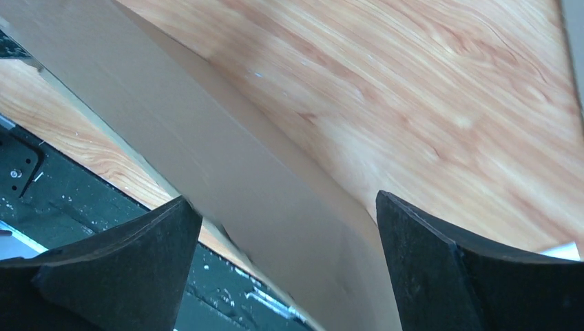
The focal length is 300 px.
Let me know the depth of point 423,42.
Around 32.6 centimeters.

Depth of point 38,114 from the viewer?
Around 36.2 centimeters.

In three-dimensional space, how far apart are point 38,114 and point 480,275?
Around 47.0 centimeters.

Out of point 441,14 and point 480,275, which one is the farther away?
Point 441,14.

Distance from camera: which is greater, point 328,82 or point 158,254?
Point 328,82.

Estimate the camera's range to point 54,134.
Around 36.4 centimeters.

